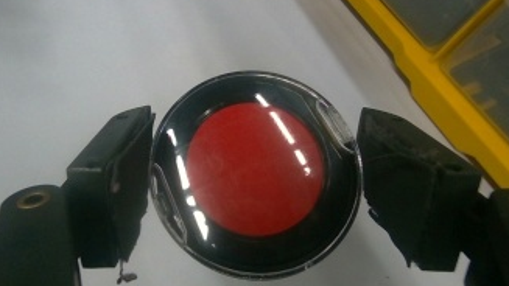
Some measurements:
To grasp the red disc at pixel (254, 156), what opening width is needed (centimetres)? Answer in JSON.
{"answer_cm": 3.3}
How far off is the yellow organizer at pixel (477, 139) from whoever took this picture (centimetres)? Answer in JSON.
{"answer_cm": 21.4}
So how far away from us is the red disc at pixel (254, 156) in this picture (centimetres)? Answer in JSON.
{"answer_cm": 8.2}
